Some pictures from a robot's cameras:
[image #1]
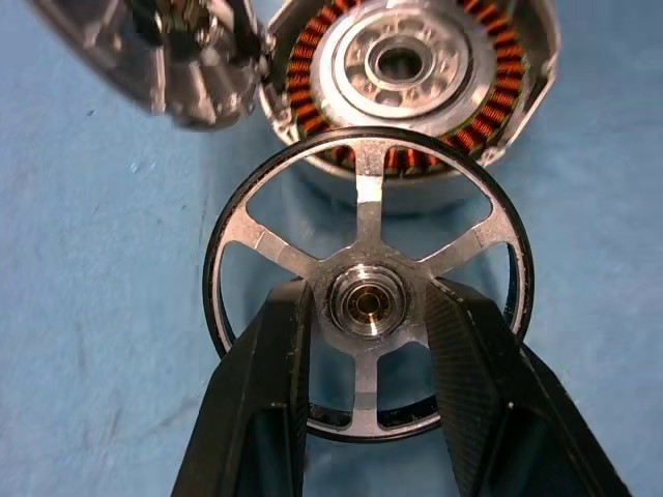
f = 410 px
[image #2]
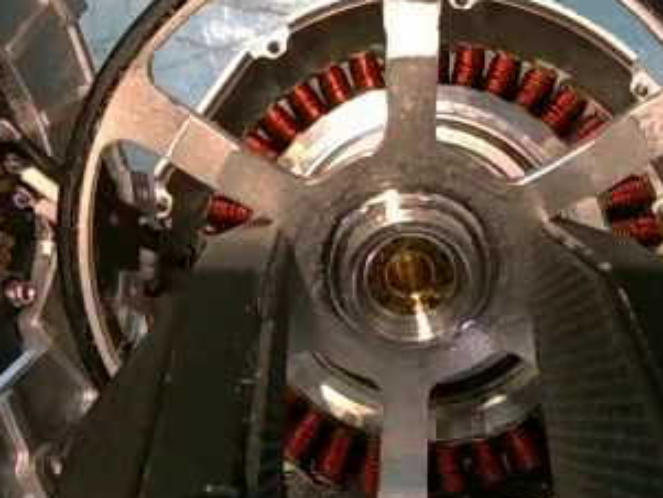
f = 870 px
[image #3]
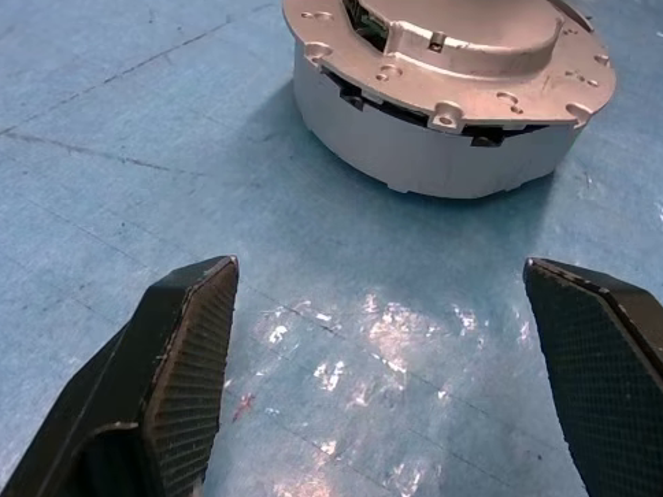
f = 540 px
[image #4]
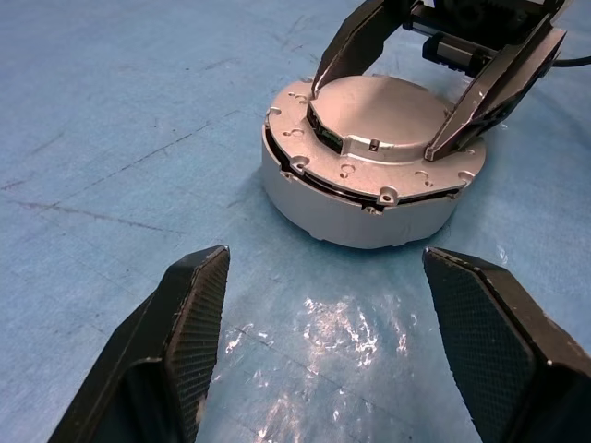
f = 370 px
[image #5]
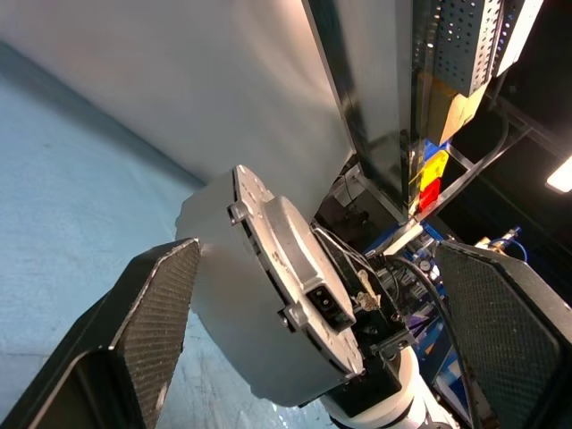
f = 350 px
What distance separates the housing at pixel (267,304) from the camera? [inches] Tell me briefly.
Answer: About 4 inches.
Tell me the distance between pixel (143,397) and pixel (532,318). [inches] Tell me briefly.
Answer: I get 3 inches.
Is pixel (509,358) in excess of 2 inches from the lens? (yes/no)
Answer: Yes
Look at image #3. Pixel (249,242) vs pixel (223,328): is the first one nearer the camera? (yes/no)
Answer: No
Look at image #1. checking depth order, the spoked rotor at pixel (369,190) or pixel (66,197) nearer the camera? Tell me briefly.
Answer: The spoked rotor at pixel (369,190) is in front.
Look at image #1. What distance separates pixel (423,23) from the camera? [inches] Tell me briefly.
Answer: 5 inches.
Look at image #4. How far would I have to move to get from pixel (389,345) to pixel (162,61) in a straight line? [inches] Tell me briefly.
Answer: Around 9 inches, point to point.
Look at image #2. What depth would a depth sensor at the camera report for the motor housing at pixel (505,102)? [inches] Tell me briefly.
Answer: 5 inches, roughly.
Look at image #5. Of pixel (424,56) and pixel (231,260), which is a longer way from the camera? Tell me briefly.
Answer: Looks like pixel (424,56).
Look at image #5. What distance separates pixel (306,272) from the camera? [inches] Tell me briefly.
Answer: That's 4 inches.
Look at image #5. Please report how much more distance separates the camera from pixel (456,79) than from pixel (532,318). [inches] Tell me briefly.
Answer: 21 inches.
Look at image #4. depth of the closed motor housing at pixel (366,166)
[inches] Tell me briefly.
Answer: Somewhere near 5 inches.
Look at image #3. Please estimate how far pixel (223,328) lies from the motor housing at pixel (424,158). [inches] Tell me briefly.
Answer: It comes to 3 inches.
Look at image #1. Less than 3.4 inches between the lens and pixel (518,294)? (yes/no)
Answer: No
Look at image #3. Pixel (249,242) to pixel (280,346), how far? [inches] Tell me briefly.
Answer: 1 inch
